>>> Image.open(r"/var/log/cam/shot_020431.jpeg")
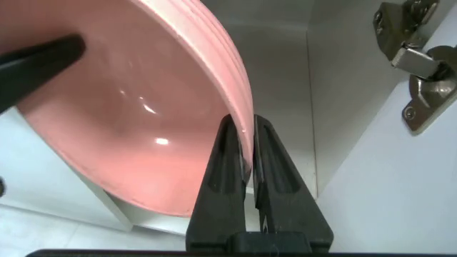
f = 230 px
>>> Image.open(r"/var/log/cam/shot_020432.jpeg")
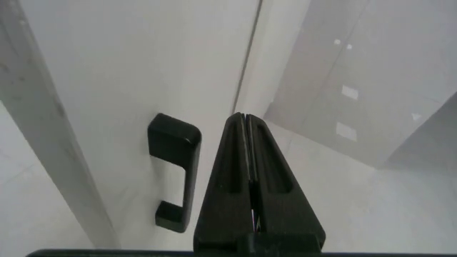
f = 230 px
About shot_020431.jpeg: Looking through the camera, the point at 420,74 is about 141 mm away.
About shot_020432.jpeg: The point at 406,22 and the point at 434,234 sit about 828 mm from each other.
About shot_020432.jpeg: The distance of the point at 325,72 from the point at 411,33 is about 301 mm.
